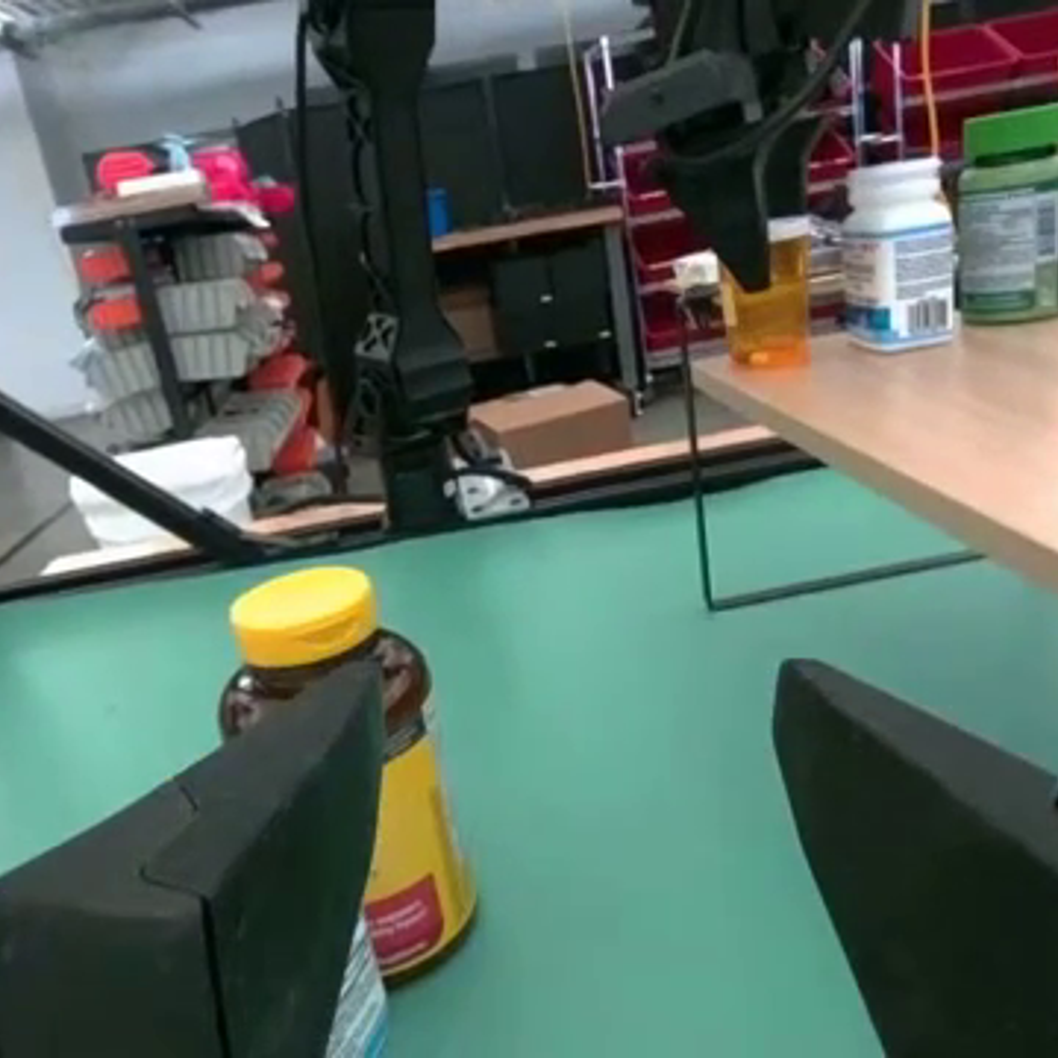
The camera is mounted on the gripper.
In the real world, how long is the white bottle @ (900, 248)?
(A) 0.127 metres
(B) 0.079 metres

B

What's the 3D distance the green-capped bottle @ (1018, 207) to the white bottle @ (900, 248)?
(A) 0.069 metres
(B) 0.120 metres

A

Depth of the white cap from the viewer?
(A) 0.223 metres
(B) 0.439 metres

B

